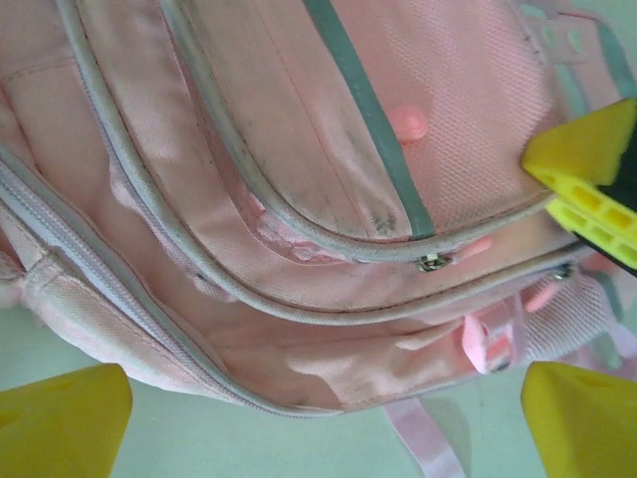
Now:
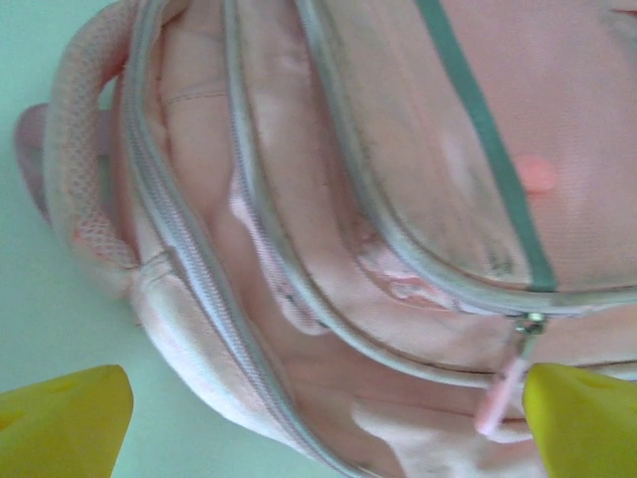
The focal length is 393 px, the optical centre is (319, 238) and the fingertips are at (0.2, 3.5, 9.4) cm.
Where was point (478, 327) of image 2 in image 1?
[379, 269]
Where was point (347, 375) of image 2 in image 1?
[270, 332]
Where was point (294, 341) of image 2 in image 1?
[211, 310]
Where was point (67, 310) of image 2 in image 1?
out of view
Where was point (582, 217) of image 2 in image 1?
[451, 159]
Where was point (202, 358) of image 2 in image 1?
[123, 347]
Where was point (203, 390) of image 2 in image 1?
[133, 373]
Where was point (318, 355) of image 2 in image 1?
[238, 318]
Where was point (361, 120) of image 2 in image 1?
[233, 101]
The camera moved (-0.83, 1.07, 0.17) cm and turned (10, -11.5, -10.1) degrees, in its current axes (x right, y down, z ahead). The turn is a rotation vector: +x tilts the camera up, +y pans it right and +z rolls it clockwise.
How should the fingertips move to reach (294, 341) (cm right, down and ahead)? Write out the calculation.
Same point in image 1: (211, 310)
Lens distortion: small
Without the rotation = (211, 310) rotated by (-10, 11.5, 10.1) degrees = (272, 366)
Disparity in y = 366 − 341 = 25 px
Pixels from centre = 366 − 238 = 128 px
Depth = (focal length × move down − pixels from centre × move ahead) / disparity = (393 × 1.07 − 128 × 0.17) / 25 = (420.51 − 21.76) / 25 = 398.75 / 25 = 15.9 cm
Right of the camera = (x − centre x) × depth / focal length = (294 − 319) × 15.9 / 393 = -1.0 cm
Down from the camera = (y − centre y) × depth / focal length = (341 − 238) × 15.9 / 393 = 4.2 cm
From the fingertips = (right, down, depth) − fingertips = (-1.0, 4.2, 15.9) − (0.2, 3.5, 9.4) = (-1.2, 0.7, 6.5) cm
Between the fingers? no
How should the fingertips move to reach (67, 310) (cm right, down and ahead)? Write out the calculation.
Same point in image 1: out of view, so can't triangulate
Estimated depth ≈ 19.0 cm
Right of the camera = (x − centre x) × depth / focal length = (67 − 319) × 19.0 / 393 = -12.2 cm
Down from the camera = (y − centre y) × depth / focal length = (310 − 238) × 19.0 / 393 = 3.5 cm
From the fingertips = (right, down, depth) − fingertips = (-12.2, 3.5, 19.0) − (0.2, 3.5, 9.4) = (-12.4, 0.0, 9.6) cm
Between the fingers? no
